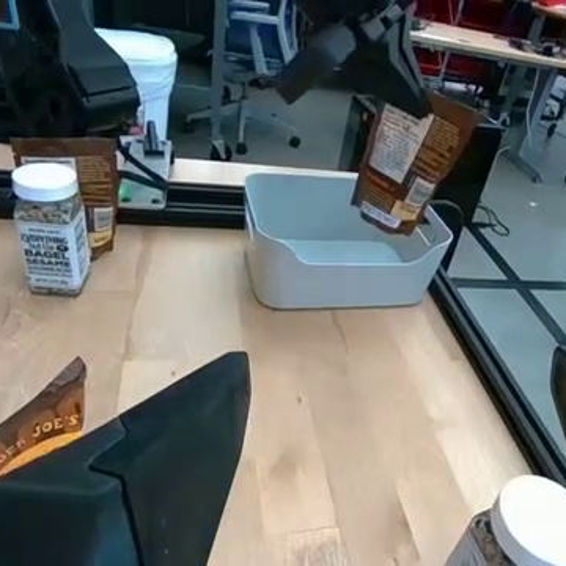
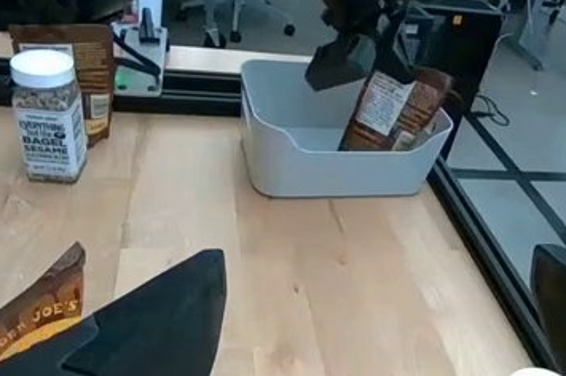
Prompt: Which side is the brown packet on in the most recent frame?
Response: left

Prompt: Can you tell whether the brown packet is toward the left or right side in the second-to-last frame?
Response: right

